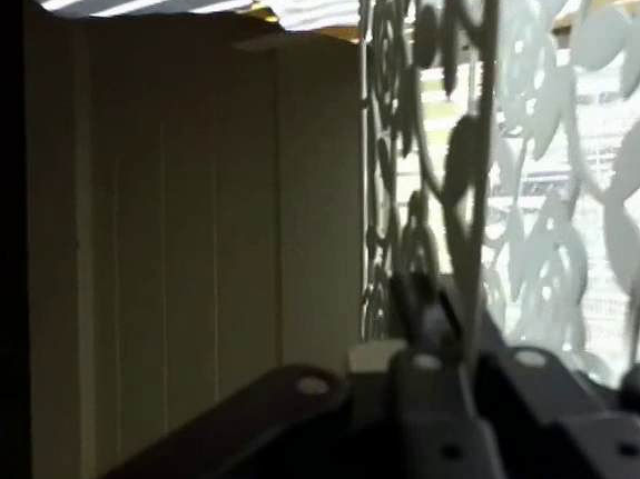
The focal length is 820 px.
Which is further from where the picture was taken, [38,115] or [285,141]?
[38,115]

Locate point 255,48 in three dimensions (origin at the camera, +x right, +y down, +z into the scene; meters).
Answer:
(-0.064, -0.189, 0.800)

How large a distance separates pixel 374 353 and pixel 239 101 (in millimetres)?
704

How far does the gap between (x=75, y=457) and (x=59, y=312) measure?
7.19 inches

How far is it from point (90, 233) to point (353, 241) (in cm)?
40.3

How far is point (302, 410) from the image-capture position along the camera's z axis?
11.1cm

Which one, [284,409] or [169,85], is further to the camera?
[169,85]

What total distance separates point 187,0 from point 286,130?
0.37 metres

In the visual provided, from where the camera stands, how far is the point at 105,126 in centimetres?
96.3

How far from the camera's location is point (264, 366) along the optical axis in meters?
0.81

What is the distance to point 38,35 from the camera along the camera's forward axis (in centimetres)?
104.4

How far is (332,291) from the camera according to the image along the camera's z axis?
2.460 feet

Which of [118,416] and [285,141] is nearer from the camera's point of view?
[285,141]

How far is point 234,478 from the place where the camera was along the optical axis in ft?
0.33

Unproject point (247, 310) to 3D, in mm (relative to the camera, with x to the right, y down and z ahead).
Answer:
(-74, 72, 823)

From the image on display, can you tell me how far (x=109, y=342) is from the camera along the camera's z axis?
0.97 m

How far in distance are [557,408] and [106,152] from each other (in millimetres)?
909

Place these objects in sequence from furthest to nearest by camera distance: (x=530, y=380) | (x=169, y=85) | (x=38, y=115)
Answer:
(x=38, y=115), (x=169, y=85), (x=530, y=380)

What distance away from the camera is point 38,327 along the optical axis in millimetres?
1066

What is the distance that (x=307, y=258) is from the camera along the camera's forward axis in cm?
76.9

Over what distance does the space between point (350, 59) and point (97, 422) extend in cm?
55.5

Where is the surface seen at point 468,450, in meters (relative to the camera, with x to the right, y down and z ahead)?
(0.017, 0.025, 0.098)

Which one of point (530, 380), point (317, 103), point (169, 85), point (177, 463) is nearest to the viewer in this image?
point (177, 463)
